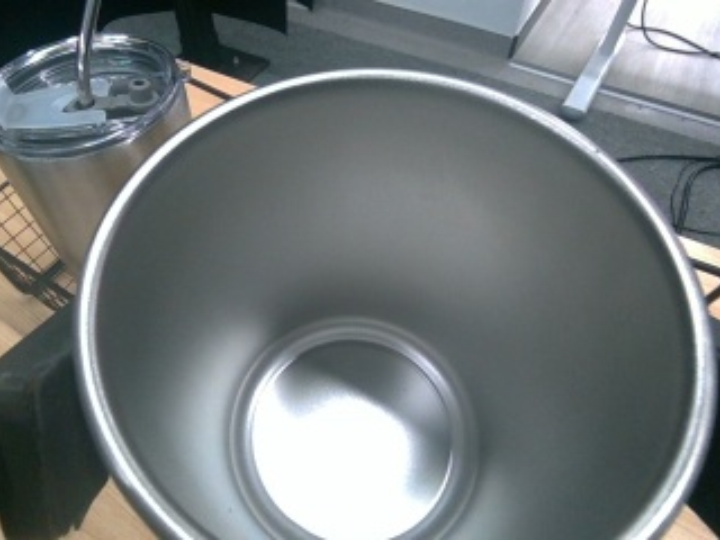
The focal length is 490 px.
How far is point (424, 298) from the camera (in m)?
0.103
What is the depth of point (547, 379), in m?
0.087
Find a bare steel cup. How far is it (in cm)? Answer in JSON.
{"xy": [390, 280], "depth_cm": 10.4}
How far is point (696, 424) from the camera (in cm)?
5.9
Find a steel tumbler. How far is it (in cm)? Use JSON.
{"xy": [82, 131], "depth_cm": 19.8}
